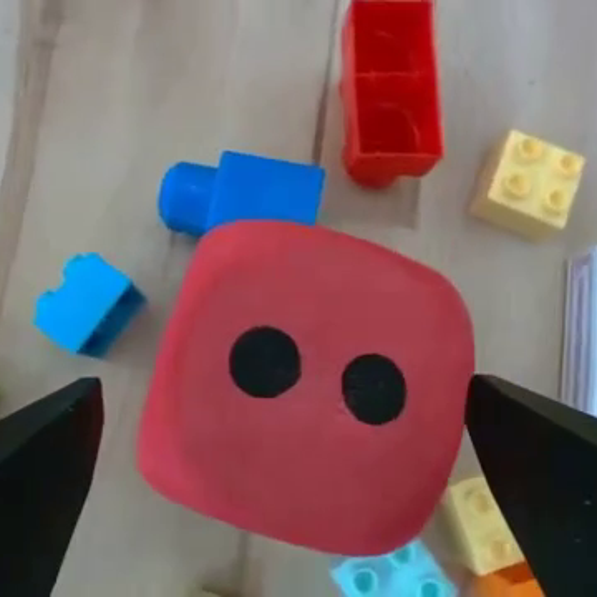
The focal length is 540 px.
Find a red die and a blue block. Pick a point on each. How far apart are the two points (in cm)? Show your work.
Red die: pixel (305, 388), depth ≈ 13.3 cm
Blue block: pixel (239, 191), depth ≈ 19.1 cm
Difference across the image ≈ 6.3 cm
Depth difference = 19.1 - 13.3 = 5.8 cm
Straight-line distance = sqrt(difference across the image^2 + depth difference^2) = sqrt(6.3^2 + 5.8^2) = 8.6 cm
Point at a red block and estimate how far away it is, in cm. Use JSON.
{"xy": [392, 88], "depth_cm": 19.5}
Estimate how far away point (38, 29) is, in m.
0.236
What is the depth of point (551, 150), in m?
0.208
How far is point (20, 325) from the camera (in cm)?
21.4
